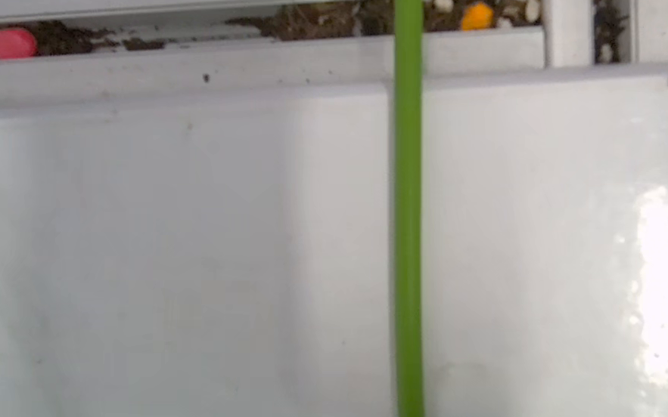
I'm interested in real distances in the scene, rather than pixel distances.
Input: How distant is the spot at pixel [76, 392] from the spot at pixel [575, 273]?
Output: 4.0 in
Input: Let me check the distance from the spot at pixel [29, 147] to the spot at pixel [206, 261].
Output: 1.7 in
Input: Please report the distance between the lens and the spot at pixel [575, 273].
Output: 3.5 in
Input: Need depth of the spot at pixel [76, 392] from the camera.
Output: 4.5 in
Input: Find the depth of the spot at pixel [75, 404].
Output: 4.5 in
Input: Relative to the camera, is the spot at pixel [528, 396] nearer than the spot at pixel [29, 147]? Yes or no?
Output: yes
Input: From the camera, how far is the spot at pixel [206, 261]?
Output: 4.2 in
